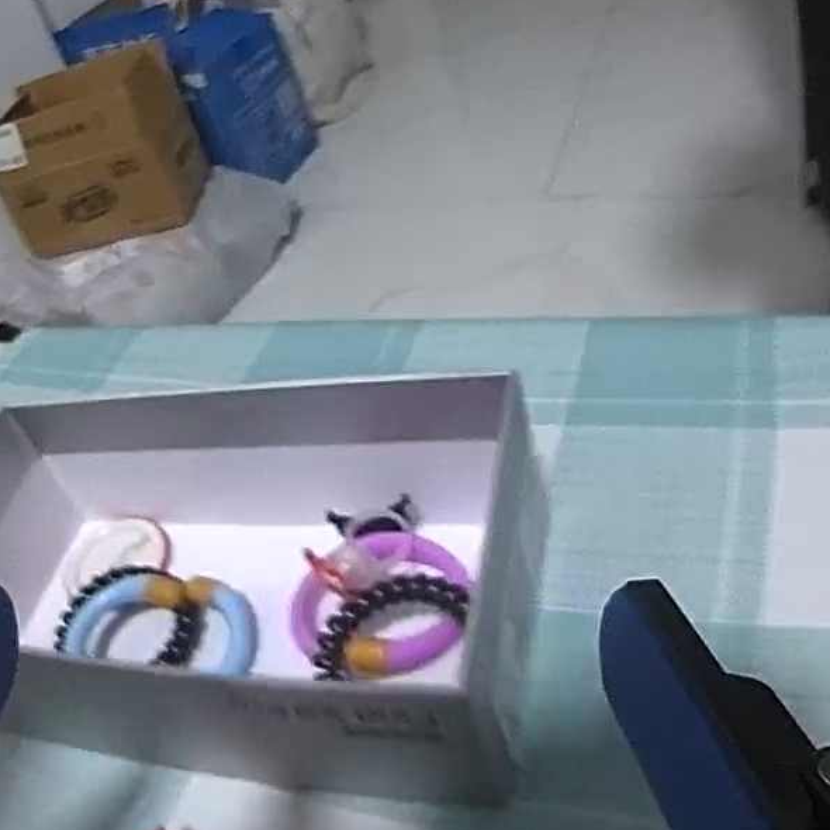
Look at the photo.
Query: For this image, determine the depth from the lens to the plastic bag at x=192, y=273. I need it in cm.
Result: 113.9 cm
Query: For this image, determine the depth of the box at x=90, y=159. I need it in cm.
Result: 112.5 cm
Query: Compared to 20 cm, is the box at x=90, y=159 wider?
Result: yes
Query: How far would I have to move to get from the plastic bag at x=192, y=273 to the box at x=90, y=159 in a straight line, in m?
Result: 0.209 m
